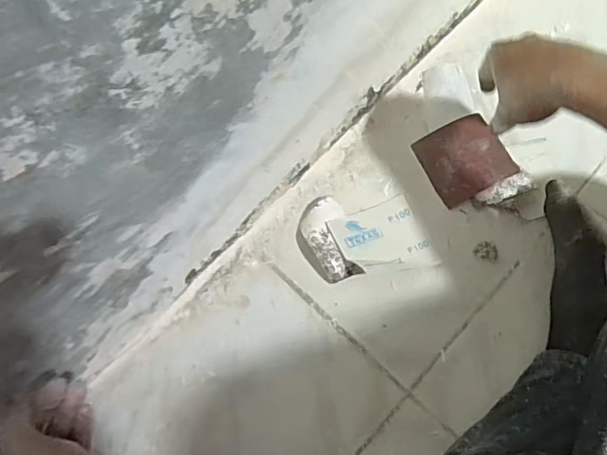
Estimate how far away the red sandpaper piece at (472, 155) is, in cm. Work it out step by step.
Edge pixels: (429, 179), (499, 139)
True size ≈ 9.6 cm
Size in the image = √((499 - 429)² + (179 - 139)²) = 81 px
Focal length ≈ 520 px
Depth = focal length × true size / size in the image = 520 × 9.6 / 81 = 61.6 cm
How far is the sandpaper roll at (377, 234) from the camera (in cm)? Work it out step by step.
Edge pixels: (299, 246), (419, 224)
True size ≈ 13.8 cm
Size in the image = √((419 - 299)² + (246 - 224)²) = 122 px
Depth = focal length × true size / size in the image = 520 × 13.8 / 122 = 58.8 cm
